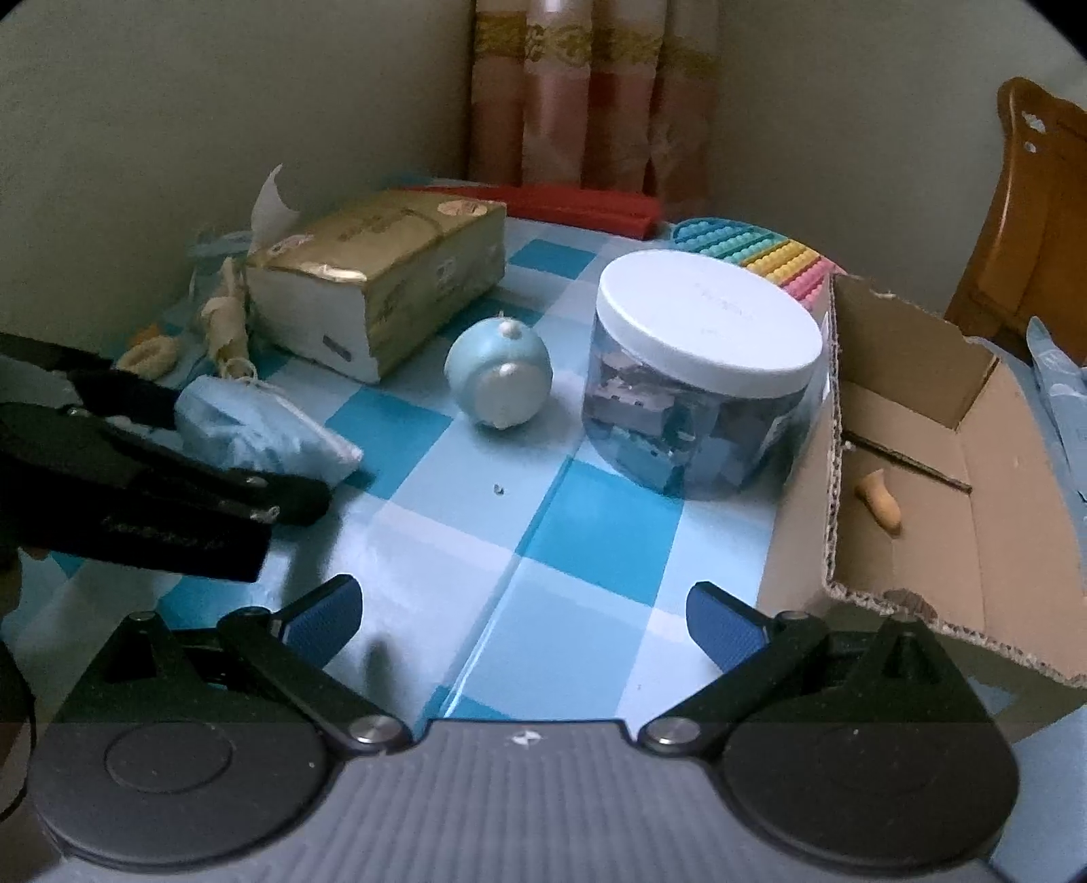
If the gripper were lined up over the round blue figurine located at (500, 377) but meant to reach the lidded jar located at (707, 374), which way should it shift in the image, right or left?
right

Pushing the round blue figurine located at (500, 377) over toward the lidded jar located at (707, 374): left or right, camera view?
right

